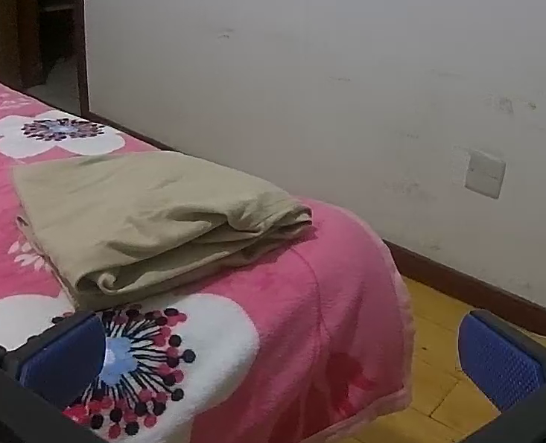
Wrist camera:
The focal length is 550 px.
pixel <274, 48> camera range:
1.410 meters
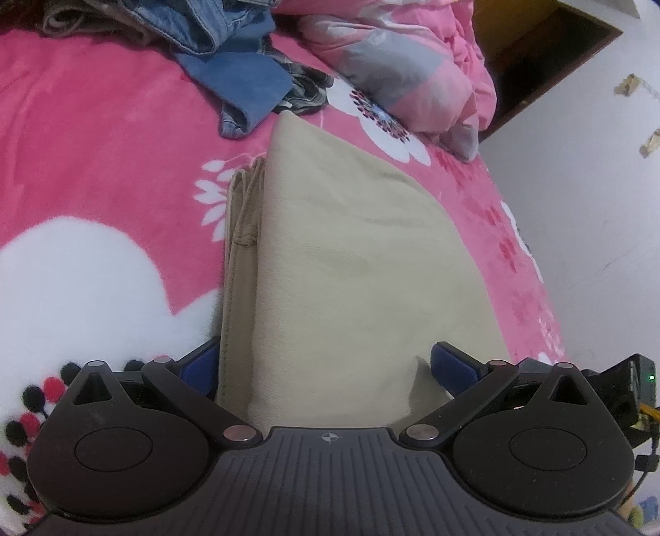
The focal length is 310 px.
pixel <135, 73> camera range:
0.180 meters
